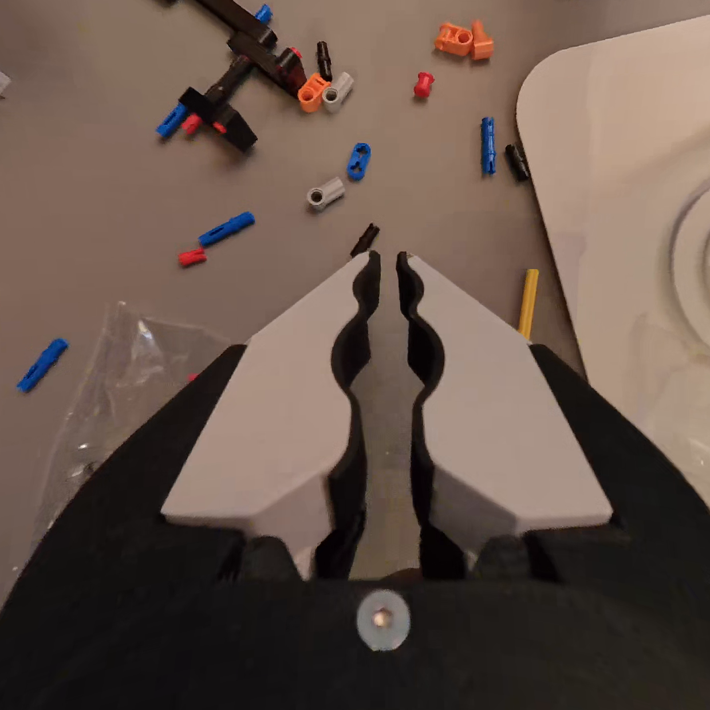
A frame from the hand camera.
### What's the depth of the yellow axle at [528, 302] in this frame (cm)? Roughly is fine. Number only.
18

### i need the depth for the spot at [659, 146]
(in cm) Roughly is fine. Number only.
17

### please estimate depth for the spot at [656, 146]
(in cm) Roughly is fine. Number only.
17

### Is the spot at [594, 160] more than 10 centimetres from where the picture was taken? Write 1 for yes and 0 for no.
1

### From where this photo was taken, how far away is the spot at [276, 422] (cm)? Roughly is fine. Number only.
8

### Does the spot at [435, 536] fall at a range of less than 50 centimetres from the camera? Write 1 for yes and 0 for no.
1

